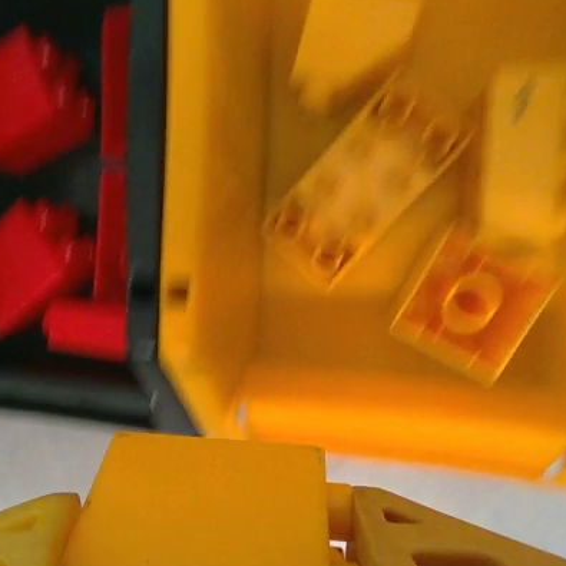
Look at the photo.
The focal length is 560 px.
the move from the red lego at <23, 111> to the yellow-orange studded plastic brick at <404, 136> in camera left/right, up/down, forward/back? 12.7 centimeters to the right, then 1.7 centimeters down, then 2.4 centimeters back
Is the yellow-orange studded plastic brick at <404, 136> narrower than a width of 7 centimeters? Yes
Which horizontal direction in the frame leads the yellow bin at <274, 358> to the red lego at <23, 111>? Left
Relative to the red lego at <23, 111>, is the yellow bin at <274, 358> up or down in the image? Down
